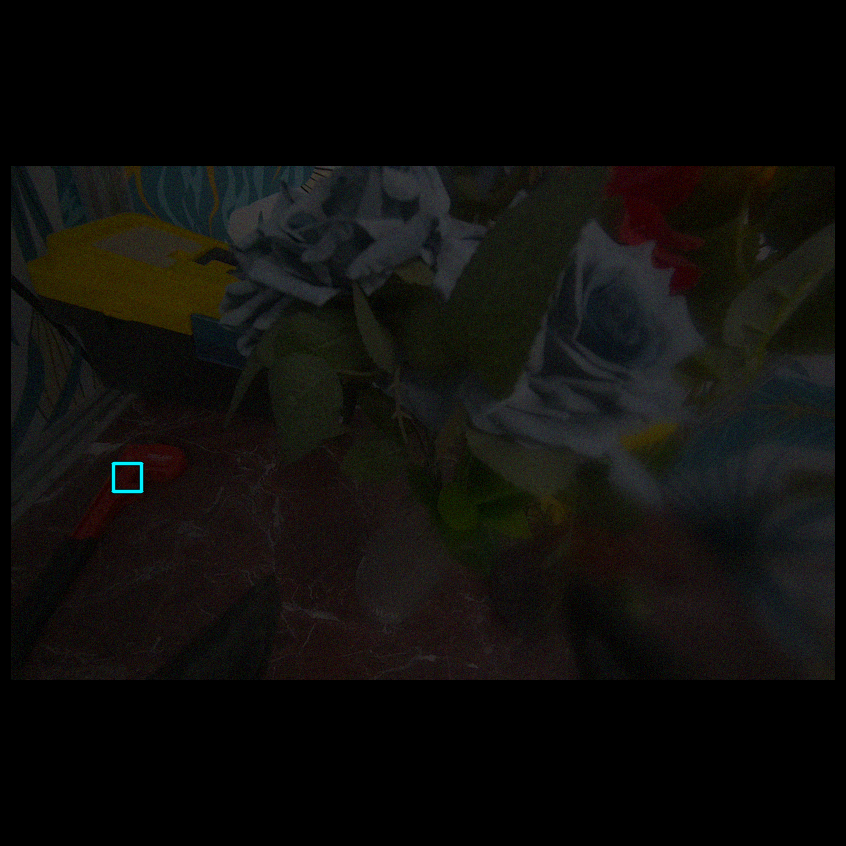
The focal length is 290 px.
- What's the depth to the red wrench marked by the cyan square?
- Maybe 31.6 centimeters.
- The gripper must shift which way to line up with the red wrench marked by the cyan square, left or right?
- Left!
